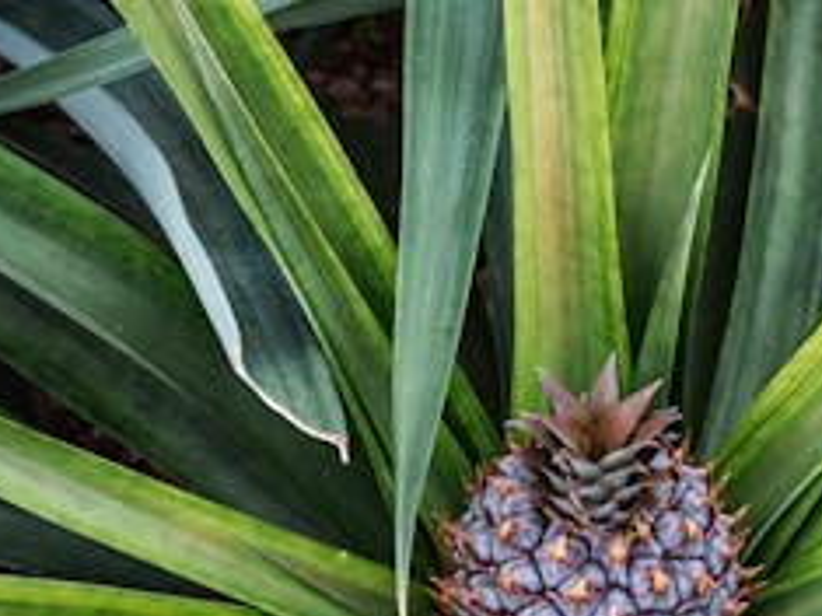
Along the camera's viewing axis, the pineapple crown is 101 cm out.
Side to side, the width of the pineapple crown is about 6 cm.
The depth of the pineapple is 105 cm.
